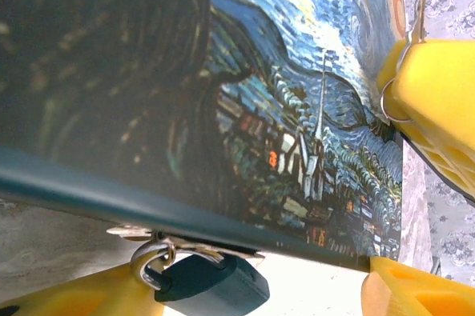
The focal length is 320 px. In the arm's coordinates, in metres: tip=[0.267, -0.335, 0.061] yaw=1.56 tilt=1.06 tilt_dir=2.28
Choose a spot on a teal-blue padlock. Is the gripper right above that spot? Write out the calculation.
Teal-blue padlock: at (210, 288)
Where the gripper would land: (259, 277)
Offset right in the picture ≈ -0.022 m
Offset up in the picture ≈ 0.001 m
Picture right, in the arm's axes = (cos(yaw), sin(yaw)) = (cos(1.56), sin(1.56)) = (0.011, 1.000)
Picture up, in the arm's axes = (-sin(yaw), cos(yaw)) = (-1.000, 0.011)
Move = offset right * picture right + offset up * picture up = -0.022 * (0.011, 1.000) + 0.001 * (-1.000, 0.011) = (-0.001, -0.022) m
Target = tip + move = (0.267, -0.335) + (-0.001, -0.022) = (0.266, -0.357) m
Length of the move = sqrt((-0.001)^2 + (-0.022)^2) = 0.022 m
Lined up (within 0.02 m)? 0.022 >= 0.02, so no
